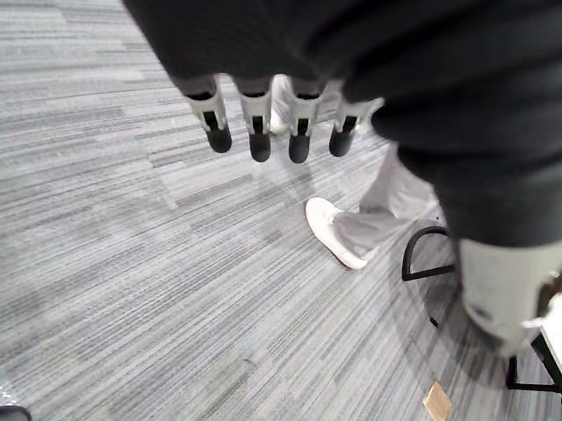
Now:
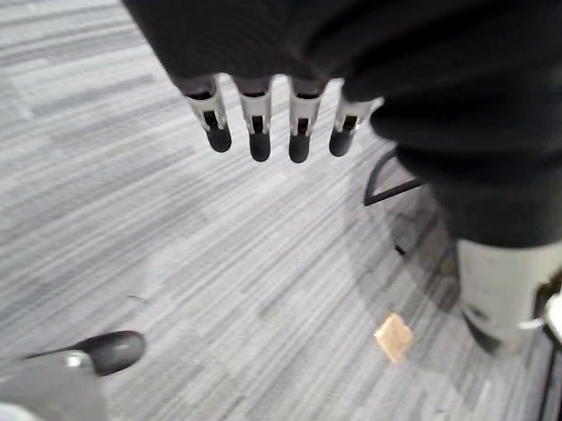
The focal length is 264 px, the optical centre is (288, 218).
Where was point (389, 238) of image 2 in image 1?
[424, 310]
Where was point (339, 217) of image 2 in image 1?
[385, 290]
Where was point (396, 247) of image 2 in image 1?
[431, 319]
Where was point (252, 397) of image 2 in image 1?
out of view
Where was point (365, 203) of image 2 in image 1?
[404, 279]
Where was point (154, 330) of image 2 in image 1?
[262, 391]
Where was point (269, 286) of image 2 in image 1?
[340, 353]
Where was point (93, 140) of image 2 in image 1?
[218, 227]
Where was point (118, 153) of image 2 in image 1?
[234, 237]
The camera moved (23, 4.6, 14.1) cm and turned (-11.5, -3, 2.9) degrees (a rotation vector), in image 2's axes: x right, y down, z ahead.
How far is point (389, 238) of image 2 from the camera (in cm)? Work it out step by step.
Match in image 1: (424, 310)
Lens distortion: small
Without the rotation = (424, 310) rotated by (11.5, 3, -2.9) degrees = (438, 248)
Disparity in x = 438 - 389 = 49 px
Pixels from centre = 438 - 288 = 150 px
Depth = (focal length * move right - pixels from centre * move ahead) / disparity = (264 * 23 - 150 * 14.1) / 49 = (6072 - 2115) / 49 = 3957 / 49 = 80.8 cm
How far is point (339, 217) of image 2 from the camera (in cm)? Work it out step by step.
Match in image 1: (385, 290)
Lens distortion: small
Without the rotation = (385, 290) rotated by (11.5, 3, -2.9) degrees = (400, 231)
Disparity in x = 400 - 339 = 61 px
Pixels from centre = 400 - 288 = 112 px
Depth = (focal length * move right - pixels from centre * move ahead) / disparity = (264 * 23 - 112 * 14.1) / 61 = (6072 - 1579.2) / 61 = 4492.8 / 61 = 73.7 cm
